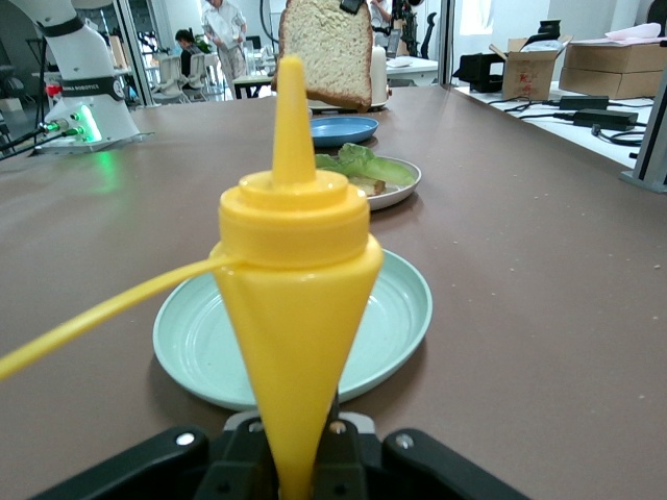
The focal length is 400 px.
In this image, is the spot at pixel (x=158, y=354) over 500 millimeters away from the camera? Answer yes or no. Answer: no
Need depth of the spot at pixel (x=300, y=324) from the camera. In millimetres, please. Reply in plain English. Answer: The photo places the spot at pixel (x=300, y=324) at a depth of 93 millimeters.
Please compute the straight-line distance between the spot at pixel (x=554, y=301) and the spot at pixel (x=158, y=354). In millimetres, please. Reply in plain English. Answer: The spot at pixel (x=158, y=354) lies at a distance from the spot at pixel (x=554, y=301) of about 291 millimeters.
The spot at pixel (x=440, y=50) is how far from the spot at pixel (x=269, y=269)? In millimetres, please. Reply in plain English. Answer: The Euclidean distance from the spot at pixel (x=269, y=269) to the spot at pixel (x=440, y=50) measures 1586 millimeters.
